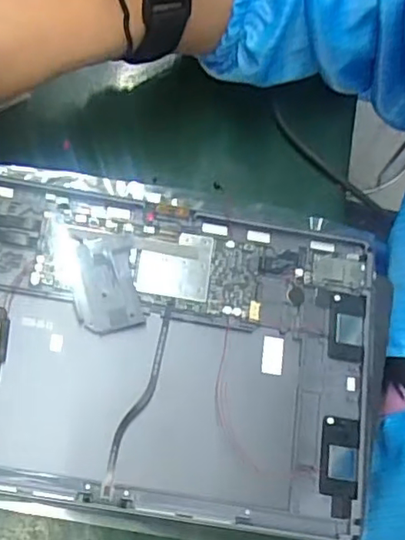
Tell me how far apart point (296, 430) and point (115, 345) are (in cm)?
10.5

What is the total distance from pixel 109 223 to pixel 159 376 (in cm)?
9.0

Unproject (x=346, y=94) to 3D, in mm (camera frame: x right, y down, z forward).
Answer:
(91, -112, 412)

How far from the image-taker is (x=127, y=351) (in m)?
0.300

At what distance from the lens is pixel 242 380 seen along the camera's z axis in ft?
1.005

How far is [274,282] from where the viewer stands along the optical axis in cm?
32.6

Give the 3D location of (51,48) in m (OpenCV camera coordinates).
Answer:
(-0.079, -0.112, 0.303)

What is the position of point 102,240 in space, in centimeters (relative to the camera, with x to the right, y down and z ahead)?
(-5.4, -1.5, 31.0)

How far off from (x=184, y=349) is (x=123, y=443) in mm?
60

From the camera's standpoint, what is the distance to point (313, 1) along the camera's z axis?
349 mm

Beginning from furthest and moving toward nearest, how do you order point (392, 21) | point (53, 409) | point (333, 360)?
1. point (392, 21)
2. point (333, 360)
3. point (53, 409)

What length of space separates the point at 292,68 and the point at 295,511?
0.856ft

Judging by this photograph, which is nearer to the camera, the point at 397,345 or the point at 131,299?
the point at 131,299

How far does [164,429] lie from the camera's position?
29.0 cm

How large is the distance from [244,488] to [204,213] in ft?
0.495

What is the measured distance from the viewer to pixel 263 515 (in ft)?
0.905

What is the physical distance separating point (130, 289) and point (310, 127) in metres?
0.187

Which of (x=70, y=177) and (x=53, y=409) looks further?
(x=70, y=177)

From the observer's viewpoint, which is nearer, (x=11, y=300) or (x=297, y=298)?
(x=11, y=300)

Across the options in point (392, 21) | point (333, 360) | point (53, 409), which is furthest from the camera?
point (392, 21)

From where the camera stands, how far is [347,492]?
0.944ft

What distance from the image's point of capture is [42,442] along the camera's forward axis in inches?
10.71

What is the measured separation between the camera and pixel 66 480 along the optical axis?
264 millimetres
